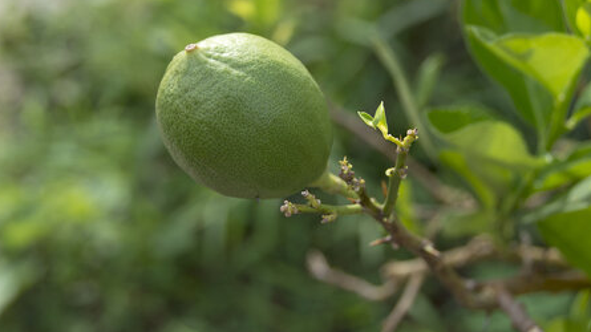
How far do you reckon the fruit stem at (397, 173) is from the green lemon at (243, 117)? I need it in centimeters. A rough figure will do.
5 centimeters
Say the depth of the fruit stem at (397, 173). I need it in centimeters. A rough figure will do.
33 centimeters
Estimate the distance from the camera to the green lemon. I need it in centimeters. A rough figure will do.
33 centimeters
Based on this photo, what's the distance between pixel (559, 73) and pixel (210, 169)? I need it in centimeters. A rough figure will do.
14 centimeters
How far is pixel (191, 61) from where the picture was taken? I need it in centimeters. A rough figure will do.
34 centimeters
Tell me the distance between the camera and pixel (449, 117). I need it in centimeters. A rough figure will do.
39 centimeters
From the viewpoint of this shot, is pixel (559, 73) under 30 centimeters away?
no
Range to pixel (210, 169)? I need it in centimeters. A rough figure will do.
33 centimeters
